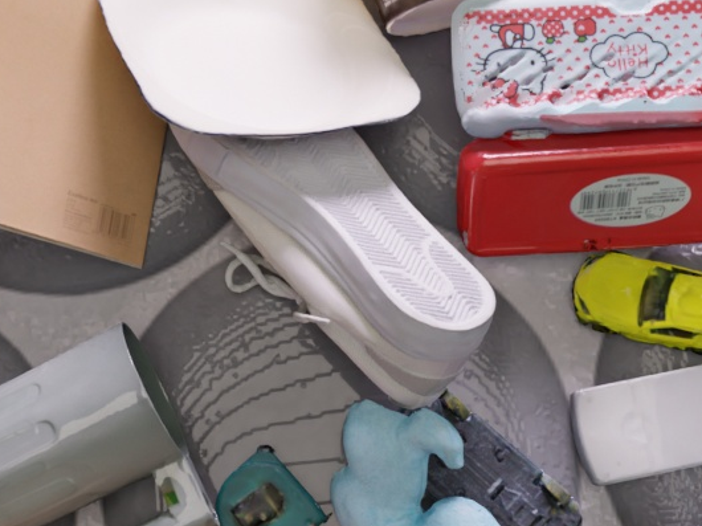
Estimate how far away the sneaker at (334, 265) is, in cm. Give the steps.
Opposite edges: (176, 125), (425, 405)
Physical size parallel to the image plane ≈ 21.3 cm
Size in the image = √((425 − 176)² + (405 − 125)²) = 375 px
Focal length ≈ 1220 px
Distance = focal length × physical size / size in the image = 1220 × 21.3 / 375 = 69.3 cm
